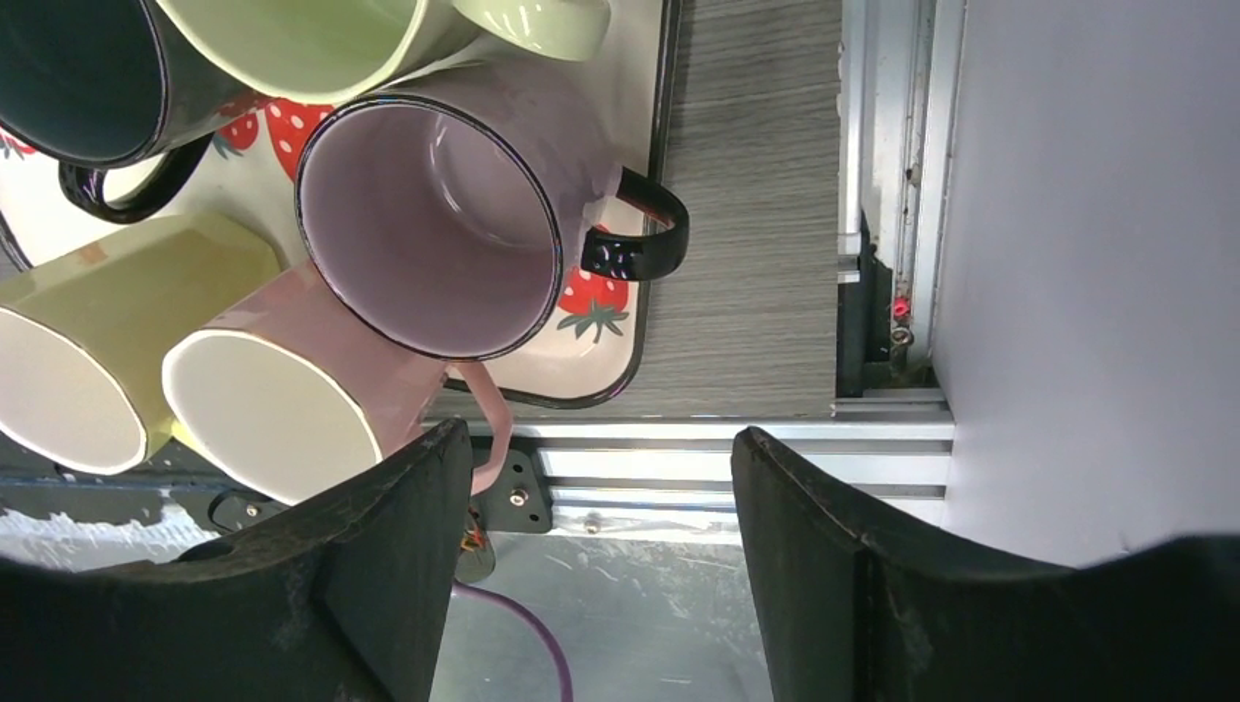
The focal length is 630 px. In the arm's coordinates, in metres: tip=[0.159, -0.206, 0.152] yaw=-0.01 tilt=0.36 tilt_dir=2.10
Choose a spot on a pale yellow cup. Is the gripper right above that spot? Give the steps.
Pale yellow cup: pixel (97, 310)
Going straight down, the gripper lands at: (668, 221)
Offset right in the picture ≈ -0.204 m
Offset up in the picture ≈ -0.016 m
Picture right, in the arm's axes = (cos(yaw), sin(yaw)) = (cos(-0.01), sin(-0.01)) = (1.000, -0.010)
Picture up, in the arm's axes = (-sin(yaw), cos(yaw)) = (0.010, 1.000)
Move = offset right * picture right + offset up * picture up = -0.204 * (1.000, -0.010) + (-0.016) * (0.010, 1.000) = (-0.204, -0.014) m
New position = tip + move = (0.159, -0.206) + (-0.204, -0.014) = (-0.045, -0.220) m
Length of the move = sqrt((-0.204)^2 + (-0.014)^2) = 0.204 m
Lined up (within 0.02 m)? 0.204 >= 0.02, so no
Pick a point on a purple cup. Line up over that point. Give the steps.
Purple cup: pixel (462, 174)
Going straight down, the gripper lands at: (668, 221)
Offset right in the picture ≈ -0.079 m
Offset up in the picture ≈ 0.022 m
Picture right, in the arm's axes = (cos(yaw), sin(yaw)) = (cos(-0.01), sin(-0.01)) = (1.000, -0.010)
Picture up, in the arm's axes = (-sin(yaw), cos(yaw)) = (0.010, 1.000)
Move = offset right * picture right + offset up * picture up = -0.079 * (1.000, -0.010) + 0.022 * (0.010, 1.000) = (-0.079, 0.023) m
New position = tip + move = (0.159, -0.206) + (-0.079, 0.023) = (0.080, -0.183) m
Length of the move = sqrt((-0.079)^2 + 0.023^2) = 0.082 m
Lined up already (within 0.02 m)? 0.082 >= 0.02, so no
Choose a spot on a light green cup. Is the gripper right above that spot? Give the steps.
Light green cup: pixel (312, 51)
Going straight down, the gripper lands at: (668, 221)
Offset right in the picture ≈ -0.098 m
Offset up in the picture ≈ 0.072 m
Picture right, in the arm's axes = (cos(yaw), sin(yaw)) = (cos(-0.01), sin(-0.01)) = (1.000, -0.010)
Picture up, in the arm's axes = (-sin(yaw), cos(yaw)) = (0.010, 1.000)
Move = offset right * picture right + offset up * picture up = -0.098 * (1.000, -0.010) + 0.072 * (0.010, 1.000) = (-0.097, 0.073) m
New position = tip + move = (0.159, -0.206) + (-0.097, 0.073) = (0.062, -0.133) m
Length of the move = sqrt((-0.097)^2 + 0.073^2) = 0.121 m
Lined up (within 0.02 m)? 0.121 >= 0.02, so no
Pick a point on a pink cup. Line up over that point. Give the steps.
Pink cup: pixel (299, 394)
Going straight down, the gripper lands at: (668, 221)
Offset right in the picture ≈ -0.110 m
Offset up in the picture ≈ -0.028 m
Picture right, in the arm's axes = (cos(yaw), sin(yaw)) = (cos(-0.01), sin(-0.01)) = (1.000, -0.010)
Picture up, in the arm's axes = (-sin(yaw), cos(yaw)) = (0.010, 1.000)
Move = offset right * picture right + offset up * picture up = -0.110 * (1.000, -0.010) + (-0.028) * (0.010, 1.000) = (-0.110, -0.027) m
New position = tip + move = (0.159, -0.206) + (-0.110, -0.027) = (0.049, -0.233) m
Length of the move = sqrt((-0.110)^2 + (-0.027)^2) = 0.113 m
Lined up already (within 0.02 m)? 0.113 >= 0.02, so no
